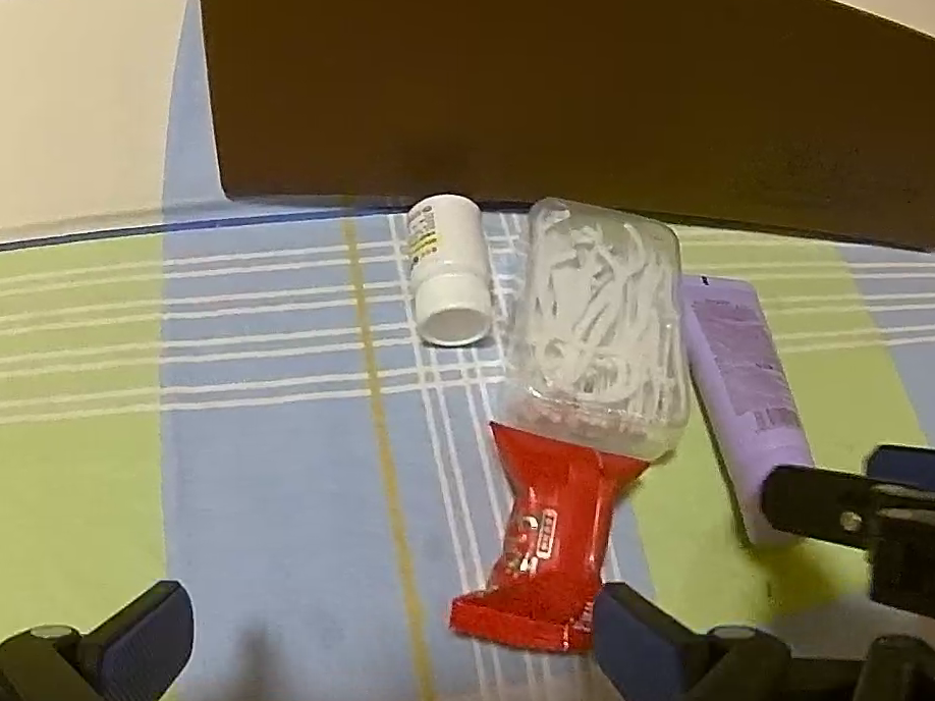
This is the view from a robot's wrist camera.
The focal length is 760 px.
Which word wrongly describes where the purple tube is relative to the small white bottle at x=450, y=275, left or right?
left
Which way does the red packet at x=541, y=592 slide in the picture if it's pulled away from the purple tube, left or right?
left
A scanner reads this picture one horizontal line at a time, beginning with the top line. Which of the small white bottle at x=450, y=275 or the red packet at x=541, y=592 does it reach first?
the small white bottle
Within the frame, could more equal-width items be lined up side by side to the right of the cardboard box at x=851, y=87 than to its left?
no
